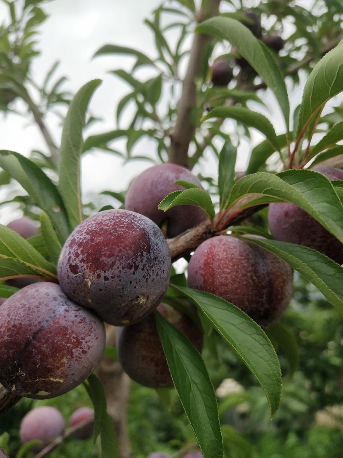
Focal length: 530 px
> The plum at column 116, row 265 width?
approx. 4.7 centimeters
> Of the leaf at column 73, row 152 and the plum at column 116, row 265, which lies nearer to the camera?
the plum
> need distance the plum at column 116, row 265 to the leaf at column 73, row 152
approx. 8.2 centimeters
